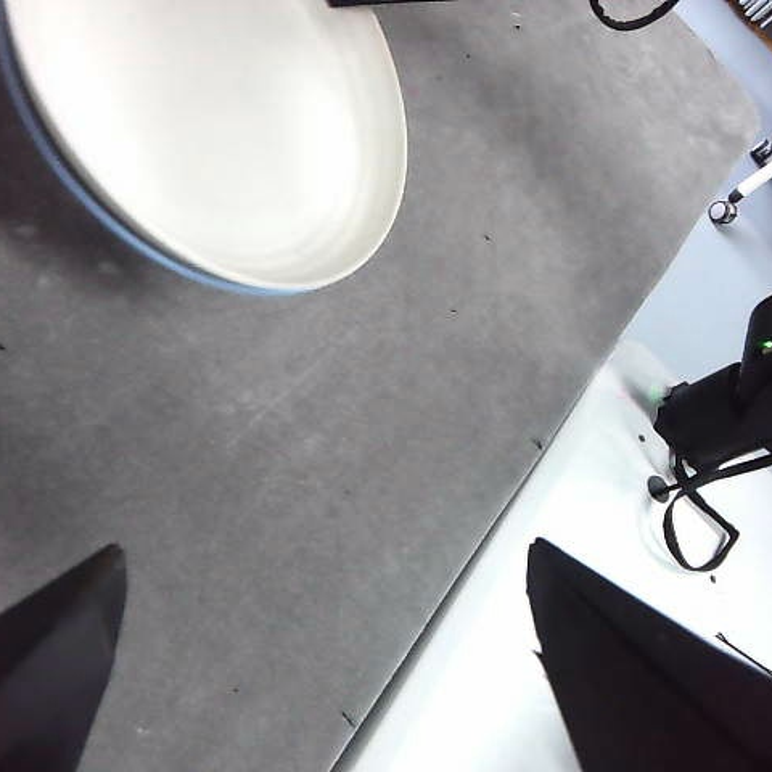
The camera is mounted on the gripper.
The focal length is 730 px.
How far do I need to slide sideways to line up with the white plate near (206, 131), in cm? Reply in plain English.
The left/right displacement of the white plate near (206, 131) relative to the tool tip is 6.0 cm to the left.
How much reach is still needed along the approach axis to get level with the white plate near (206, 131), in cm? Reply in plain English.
The forward distance from the fingertips along the gripper's axis to the white plate near (206, 131) is 27.0 cm.
